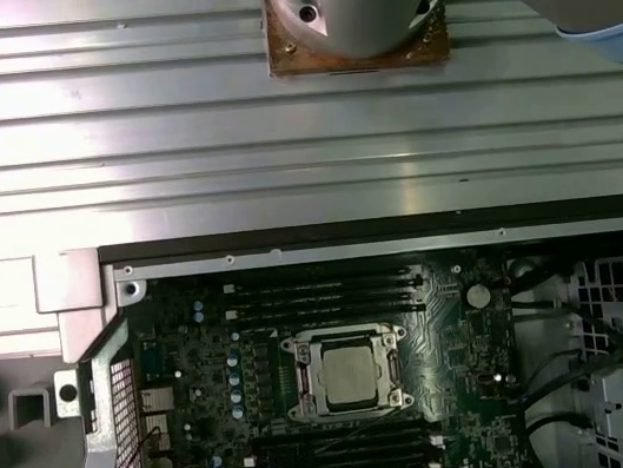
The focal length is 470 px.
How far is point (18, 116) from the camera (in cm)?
40.1
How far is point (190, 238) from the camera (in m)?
0.228
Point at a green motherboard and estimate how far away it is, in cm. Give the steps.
Pixel: (402, 341)
Opposite edges: (144, 428), (517, 394)
Apparent size = √((517 - 144)² + (428 - 394)²) = 375 px
True size ≈ 30.0 cm
Distance = focal length · true size / apparent size = 470 · 30.0 / 375 = 37.6 cm
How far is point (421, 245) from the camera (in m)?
0.233
